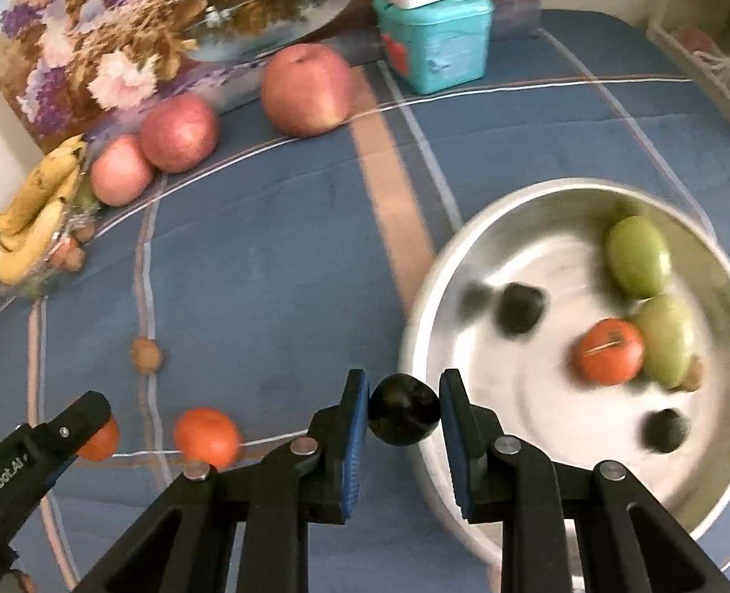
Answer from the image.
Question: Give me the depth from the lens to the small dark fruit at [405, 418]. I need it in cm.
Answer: 10.8 cm or so.

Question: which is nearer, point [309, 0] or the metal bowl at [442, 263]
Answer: The metal bowl at [442, 263].

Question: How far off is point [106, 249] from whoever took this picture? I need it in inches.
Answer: I'd estimate 10.8 in.

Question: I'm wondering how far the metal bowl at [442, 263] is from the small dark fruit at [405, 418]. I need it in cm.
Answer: They're about 8.9 cm apart.

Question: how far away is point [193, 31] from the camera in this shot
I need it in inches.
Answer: It's 8.8 in away.

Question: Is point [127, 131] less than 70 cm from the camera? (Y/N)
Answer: Y

